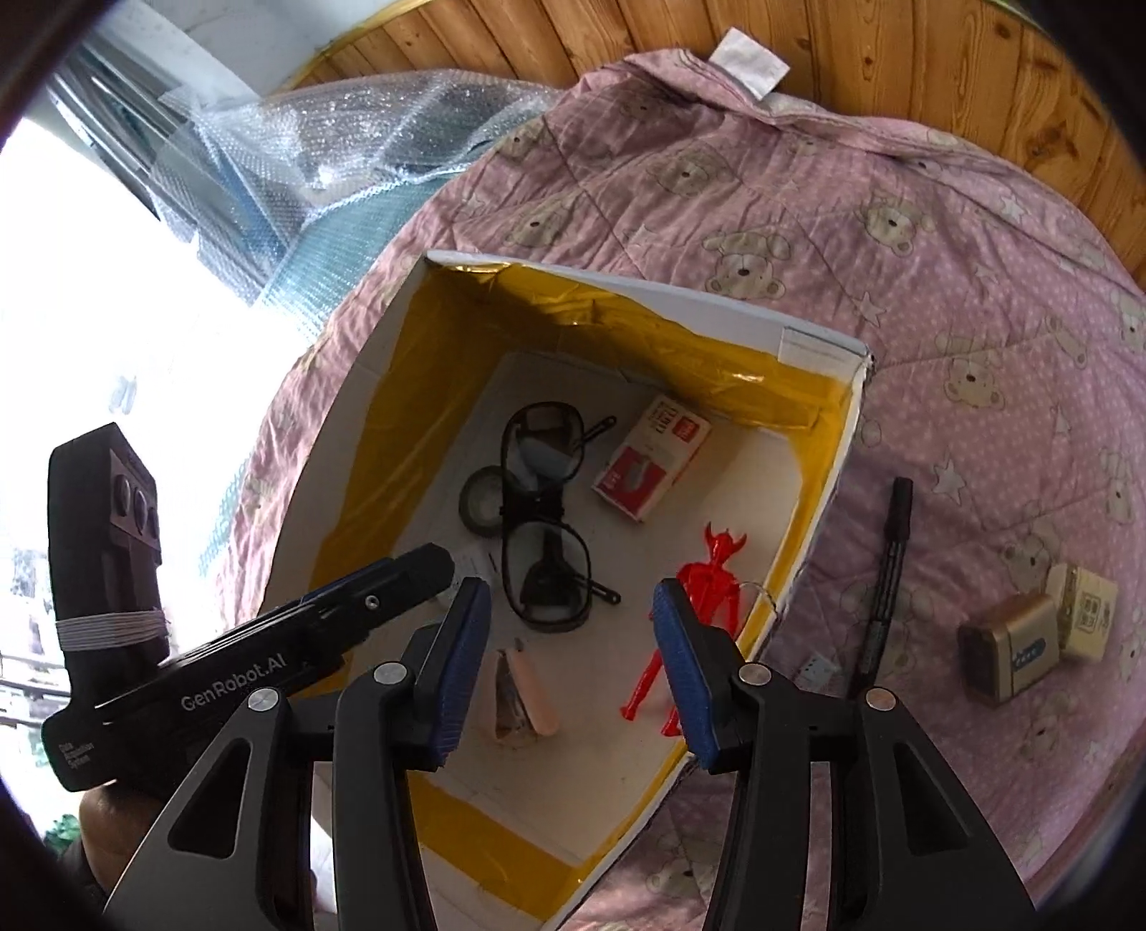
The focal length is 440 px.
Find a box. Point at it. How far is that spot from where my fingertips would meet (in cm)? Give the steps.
Where the fingertips would meet: pixel (571, 596), depth ~ 12.9 cm
Box: pixel (666, 437), depth ~ 24.6 cm
Forward = object depth - fingertip depth = 24.6 - 12.9 = 11.7 cm
Right of the fingertips ~ 5.5 cm
Down from the fingertips ~ -5.7 cm
Straight-line distance = sqrt(forward**2 + right**2 + down**2) = sqrt(11.7**2 + 5.5**2 + (-5.7)**2) = 14.1 cm
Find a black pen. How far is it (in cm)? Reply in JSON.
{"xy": [897, 528], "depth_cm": 19.1}
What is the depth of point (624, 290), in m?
0.165
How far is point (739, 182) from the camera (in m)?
0.281
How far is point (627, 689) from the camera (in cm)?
22.9
